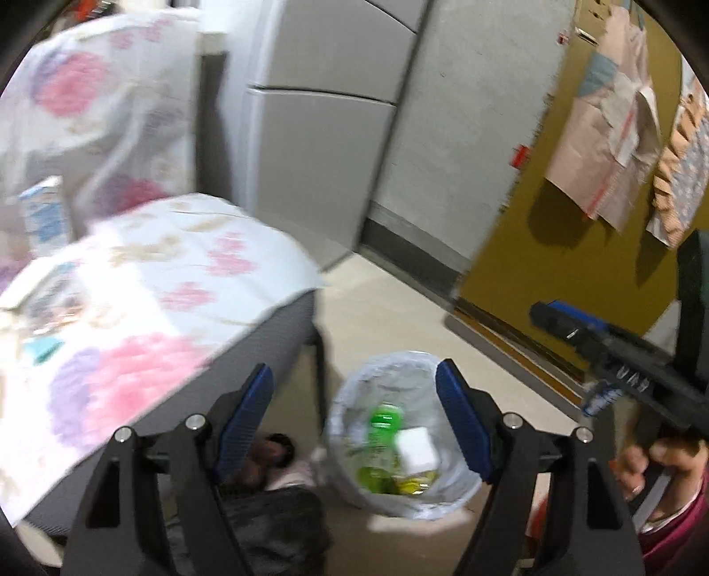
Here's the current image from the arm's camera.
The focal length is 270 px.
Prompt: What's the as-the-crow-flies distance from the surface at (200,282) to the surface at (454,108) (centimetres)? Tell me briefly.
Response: Roughly 86.7 cm in a straight line.

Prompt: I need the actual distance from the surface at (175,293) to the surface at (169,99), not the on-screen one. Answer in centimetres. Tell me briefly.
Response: Best guess: 31.8 cm.

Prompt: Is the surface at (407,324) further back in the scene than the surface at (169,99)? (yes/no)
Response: yes

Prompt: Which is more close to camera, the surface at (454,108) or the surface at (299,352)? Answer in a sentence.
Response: It looks like the surface at (299,352) is nearer.

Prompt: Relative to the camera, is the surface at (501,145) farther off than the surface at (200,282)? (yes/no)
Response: yes

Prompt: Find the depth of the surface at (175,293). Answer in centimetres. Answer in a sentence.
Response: The camera is 19.8 cm from the surface at (175,293).

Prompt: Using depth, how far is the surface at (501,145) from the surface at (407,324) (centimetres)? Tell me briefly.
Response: Estimated: 66.5 cm.

